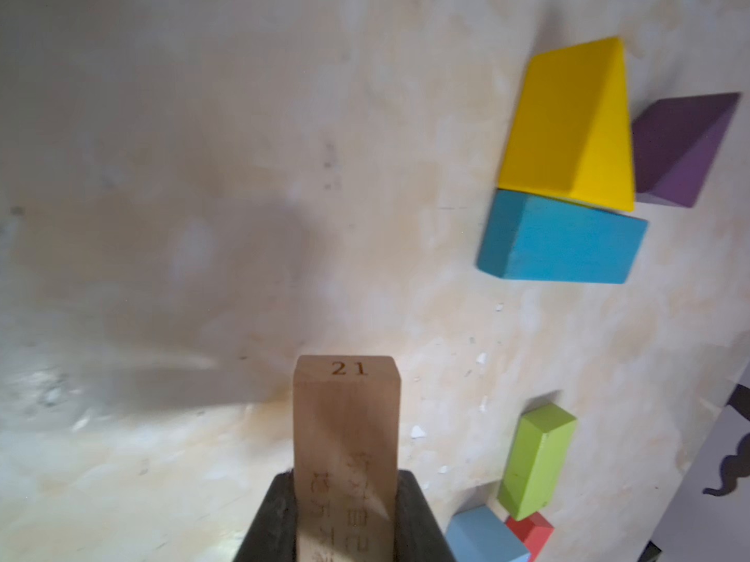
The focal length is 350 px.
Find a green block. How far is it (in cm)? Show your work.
Location: (543, 434)
Edge pixels: (516, 520), (553, 404)
Apparent span = √((553 - 516)² + (520 - 404)²) = 122 px
Physical span ≈ 6.7 cm
Depth = focal length · physical span / apparent span = 350 · 6.7 / 122 = 19.2 cm
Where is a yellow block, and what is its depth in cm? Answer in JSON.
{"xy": [568, 157], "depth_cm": 10.8}
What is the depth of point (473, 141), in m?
0.12
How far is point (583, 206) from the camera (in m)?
0.14
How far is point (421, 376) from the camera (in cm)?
14.6
